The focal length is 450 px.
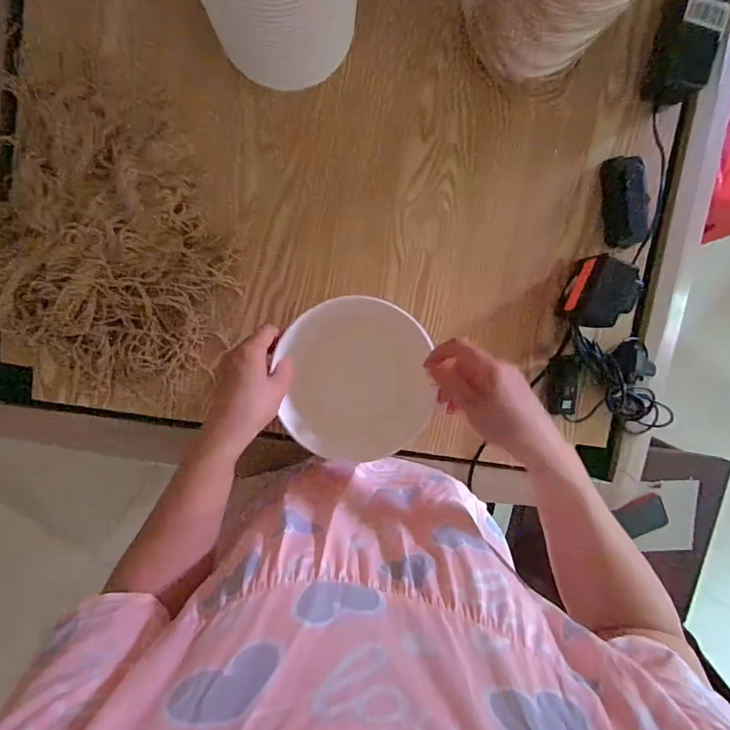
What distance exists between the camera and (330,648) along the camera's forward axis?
27.0 cm

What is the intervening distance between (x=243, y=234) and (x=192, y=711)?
1.534ft

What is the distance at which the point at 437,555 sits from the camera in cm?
34.8

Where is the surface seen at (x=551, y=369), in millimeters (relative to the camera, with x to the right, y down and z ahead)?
(241, 4, 580)

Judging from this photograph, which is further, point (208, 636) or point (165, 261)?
point (165, 261)

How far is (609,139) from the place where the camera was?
0.570 metres

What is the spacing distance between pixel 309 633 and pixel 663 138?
0.662 m

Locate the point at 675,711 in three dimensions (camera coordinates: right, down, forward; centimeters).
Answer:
(16.9, 18.8, 24.9)

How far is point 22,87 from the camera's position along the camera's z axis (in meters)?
0.497

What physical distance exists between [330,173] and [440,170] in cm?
14.0

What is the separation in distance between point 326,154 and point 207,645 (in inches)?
20.37

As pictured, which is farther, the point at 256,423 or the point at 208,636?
the point at 256,423

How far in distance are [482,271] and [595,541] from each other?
344 mm

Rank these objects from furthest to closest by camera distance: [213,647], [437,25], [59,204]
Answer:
[437,25], [59,204], [213,647]

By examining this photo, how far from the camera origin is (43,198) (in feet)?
1.558

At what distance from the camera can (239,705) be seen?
231mm

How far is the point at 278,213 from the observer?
54.8 centimetres

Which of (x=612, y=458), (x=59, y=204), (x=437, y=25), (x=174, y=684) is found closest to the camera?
(x=174, y=684)

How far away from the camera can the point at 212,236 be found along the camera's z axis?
0.535m

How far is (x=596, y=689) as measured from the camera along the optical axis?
273 mm

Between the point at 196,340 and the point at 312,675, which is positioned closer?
the point at 312,675

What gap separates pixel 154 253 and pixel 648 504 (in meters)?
1.098

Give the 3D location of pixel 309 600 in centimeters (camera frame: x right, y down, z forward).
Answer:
(-3.7, 15.5, 29.6)
